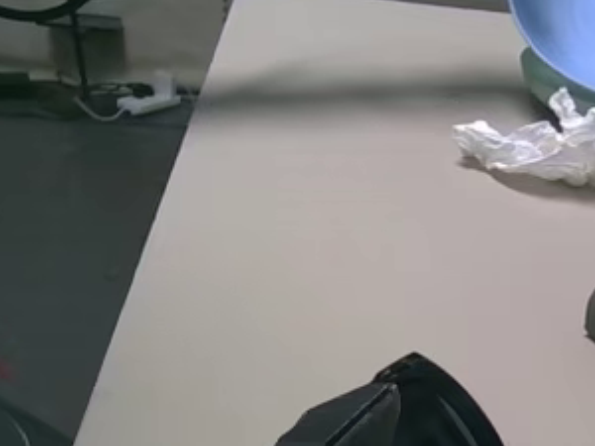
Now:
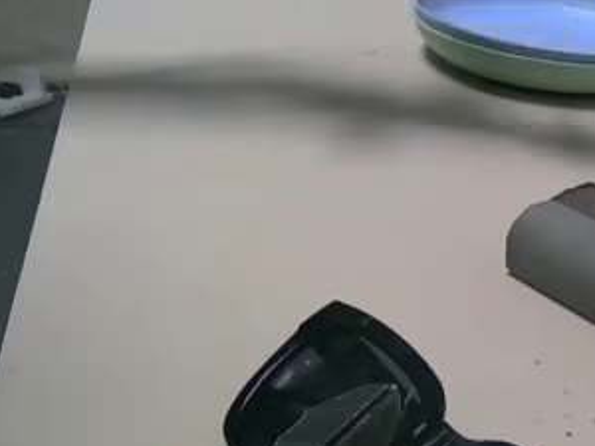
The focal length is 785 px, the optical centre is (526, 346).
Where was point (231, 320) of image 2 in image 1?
[315, 358]
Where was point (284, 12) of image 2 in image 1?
[400, 50]
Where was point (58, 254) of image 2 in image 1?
[165, 277]
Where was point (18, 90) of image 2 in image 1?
[151, 91]
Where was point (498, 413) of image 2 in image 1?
out of view
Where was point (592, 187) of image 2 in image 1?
out of view
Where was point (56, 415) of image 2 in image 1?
[145, 437]
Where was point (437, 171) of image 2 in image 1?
[528, 223]
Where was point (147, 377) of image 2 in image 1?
[231, 408]
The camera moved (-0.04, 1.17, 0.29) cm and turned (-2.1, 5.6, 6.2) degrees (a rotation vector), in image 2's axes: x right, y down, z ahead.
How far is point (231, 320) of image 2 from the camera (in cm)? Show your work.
Same point in image 1: (315, 358)
Lens distortion: small
Without the rotation = (315, 358) rotated by (2.1, -5.6, -6.2) degrees = (232, 357)
Shift in y = 357 − 320 = 37 px
Pixels from centre = 357 − 346 = 11 px
Depth = (focal length × move down − pixels from centre × move ahead) ÷ shift = (785 × 1.17 − 11 × 0.29) ÷ 37 = (918.45 − 3.19) ÷ 37 = 915.26 ÷ 37 = 24.7 cm
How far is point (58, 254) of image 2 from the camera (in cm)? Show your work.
Same point in image 1: (165, 277)
Lens distortion: too large to triangulate
Depth ≈ 25.8 cm
